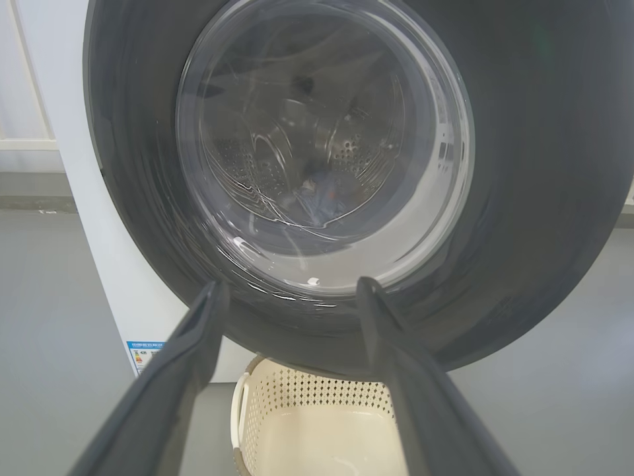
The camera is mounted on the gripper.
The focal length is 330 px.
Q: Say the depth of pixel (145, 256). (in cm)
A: 39.4 centimeters
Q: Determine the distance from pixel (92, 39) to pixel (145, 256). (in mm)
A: 240 millimeters
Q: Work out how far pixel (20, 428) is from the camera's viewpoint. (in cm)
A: 50.0 centimeters
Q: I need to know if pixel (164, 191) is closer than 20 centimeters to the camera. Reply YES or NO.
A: NO
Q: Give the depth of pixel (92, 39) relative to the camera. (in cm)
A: 28.3 centimeters
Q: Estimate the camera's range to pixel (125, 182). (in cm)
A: 35.3 centimeters
